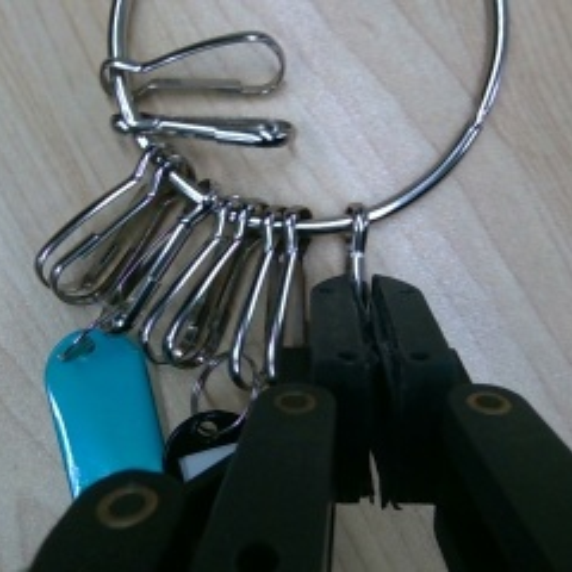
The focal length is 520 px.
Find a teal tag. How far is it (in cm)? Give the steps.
Location: (96, 372)
Opposite edges: (53, 420), (150, 396)
Apparent size = sqrt((150 - 53)^2 + (420 - 396)^2) = 100 px
True size ≈ 2.0 cm
Distance = focal length * true size / apparent size = 520 * 2.0 / 100 = 10.4 cm
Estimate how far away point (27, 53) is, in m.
0.112
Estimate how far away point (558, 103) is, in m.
0.114
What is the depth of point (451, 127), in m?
0.114
